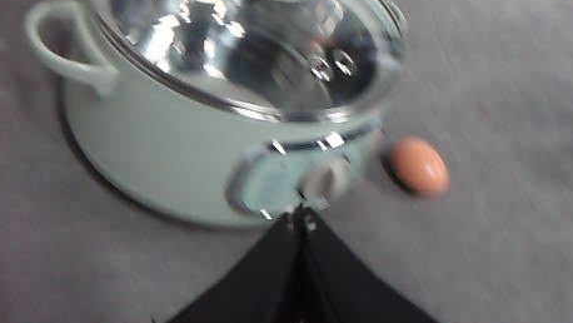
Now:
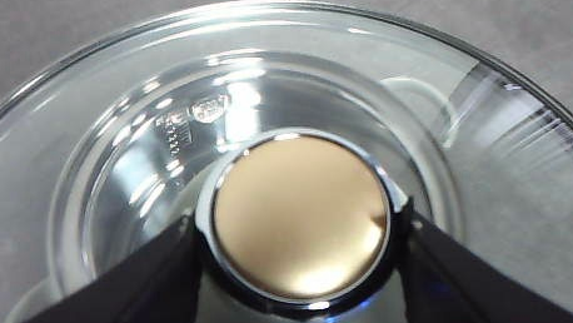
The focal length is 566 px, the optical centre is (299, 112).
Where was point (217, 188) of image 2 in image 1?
moved
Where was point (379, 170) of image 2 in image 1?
moved
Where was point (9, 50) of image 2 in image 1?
out of view
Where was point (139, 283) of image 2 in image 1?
on the gripper
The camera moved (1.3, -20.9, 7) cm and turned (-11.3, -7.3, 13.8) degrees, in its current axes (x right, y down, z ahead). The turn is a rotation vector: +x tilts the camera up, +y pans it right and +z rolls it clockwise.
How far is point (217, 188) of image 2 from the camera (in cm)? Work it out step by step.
Same point in image 1: it moved, so can't triangulate
Depth by eye ~ 11.9 cm
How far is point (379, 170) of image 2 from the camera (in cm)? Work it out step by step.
Same point in image 1: it moved, so can't triangulate
Depth by eye ~ 12.3 cm
